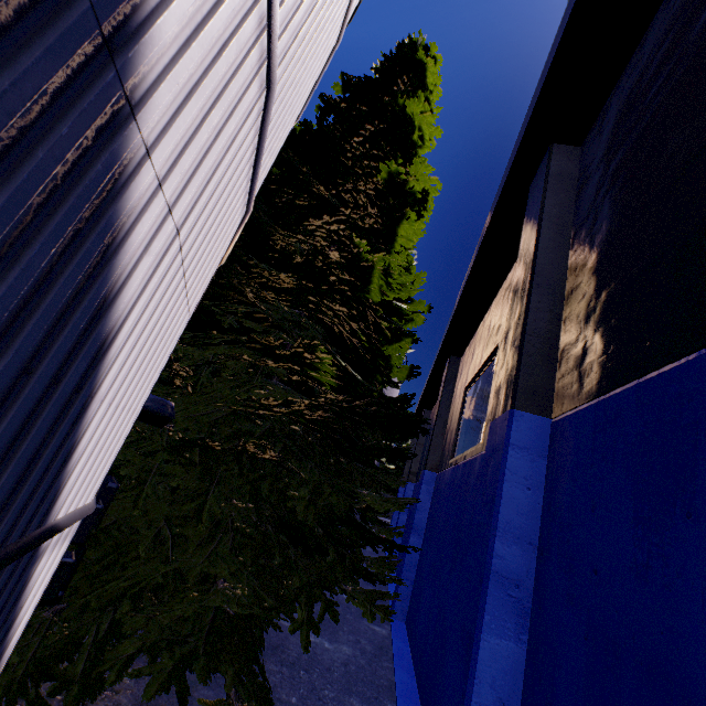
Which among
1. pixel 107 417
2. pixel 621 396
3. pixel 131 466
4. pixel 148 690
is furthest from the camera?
pixel 131 466

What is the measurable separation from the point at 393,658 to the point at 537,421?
8398 mm

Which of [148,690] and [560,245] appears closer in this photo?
[148,690]

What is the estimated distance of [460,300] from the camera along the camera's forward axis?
11477 mm

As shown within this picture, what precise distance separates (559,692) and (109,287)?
4368 mm

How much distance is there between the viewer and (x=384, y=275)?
638 centimetres

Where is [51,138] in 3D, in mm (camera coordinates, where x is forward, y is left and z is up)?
(1025, 876, 623)

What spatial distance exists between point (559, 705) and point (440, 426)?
38.1ft

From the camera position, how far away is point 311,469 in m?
6.36

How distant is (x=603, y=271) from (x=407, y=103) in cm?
715

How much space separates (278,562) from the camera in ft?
18.7

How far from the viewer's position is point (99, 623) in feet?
14.0

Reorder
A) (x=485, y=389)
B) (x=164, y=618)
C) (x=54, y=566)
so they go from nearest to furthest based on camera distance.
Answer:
(x=54, y=566), (x=164, y=618), (x=485, y=389)

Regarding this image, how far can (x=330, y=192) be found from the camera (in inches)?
335

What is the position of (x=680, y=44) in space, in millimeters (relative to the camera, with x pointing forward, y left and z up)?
(3686, -3415, 3219)

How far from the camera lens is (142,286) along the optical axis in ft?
6.01

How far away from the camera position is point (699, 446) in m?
2.18

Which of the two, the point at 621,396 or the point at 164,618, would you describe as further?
the point at 164,618

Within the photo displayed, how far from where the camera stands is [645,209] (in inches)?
138

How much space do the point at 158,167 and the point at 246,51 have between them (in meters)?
0.98

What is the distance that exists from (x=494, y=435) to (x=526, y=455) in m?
0.67

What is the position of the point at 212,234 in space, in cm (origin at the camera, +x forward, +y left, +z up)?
(277, 111, 93)

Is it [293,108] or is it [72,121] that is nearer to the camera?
[72,121]
